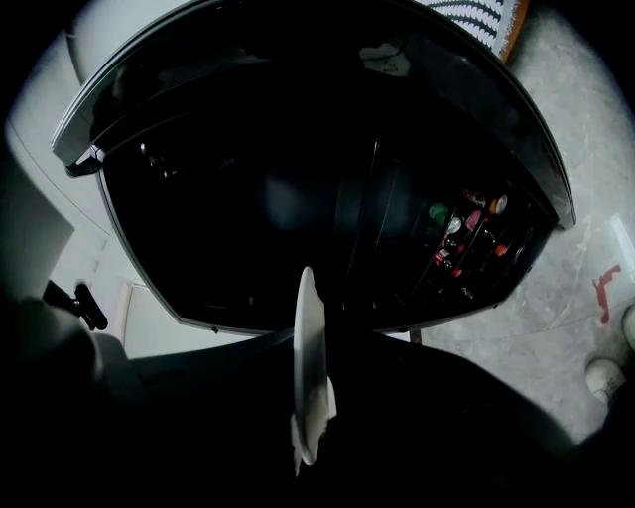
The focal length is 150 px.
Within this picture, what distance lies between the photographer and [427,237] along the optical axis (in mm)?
513

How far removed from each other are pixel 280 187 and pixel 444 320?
22.01 inches

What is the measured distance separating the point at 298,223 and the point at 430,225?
0.472 metres

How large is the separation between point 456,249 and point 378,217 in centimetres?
27.3

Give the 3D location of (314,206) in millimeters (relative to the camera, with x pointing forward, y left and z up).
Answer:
(432, 20, 133)

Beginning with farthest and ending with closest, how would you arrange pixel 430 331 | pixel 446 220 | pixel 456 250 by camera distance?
1. pixel 430 331
2. pixel 456 250
3. pixel 446 220

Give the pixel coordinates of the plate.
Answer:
(306,328)

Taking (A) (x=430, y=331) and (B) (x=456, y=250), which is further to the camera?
(A) (x=430, y=331)

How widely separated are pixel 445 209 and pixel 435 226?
0.076m

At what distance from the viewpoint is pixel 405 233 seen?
0.506 m

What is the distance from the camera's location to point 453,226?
1.212 ft

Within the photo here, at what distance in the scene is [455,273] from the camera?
0.372m

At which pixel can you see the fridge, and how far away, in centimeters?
[327,180], 38.8 centimeters

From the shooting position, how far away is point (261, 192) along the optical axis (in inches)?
15.73

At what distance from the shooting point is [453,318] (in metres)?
0.301

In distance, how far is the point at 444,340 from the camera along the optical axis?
638 mm

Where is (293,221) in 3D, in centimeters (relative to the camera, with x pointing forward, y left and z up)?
(45.6, 8.5, 9.4)

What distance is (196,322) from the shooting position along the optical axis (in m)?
0.236

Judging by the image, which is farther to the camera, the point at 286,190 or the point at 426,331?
the point at 426,331
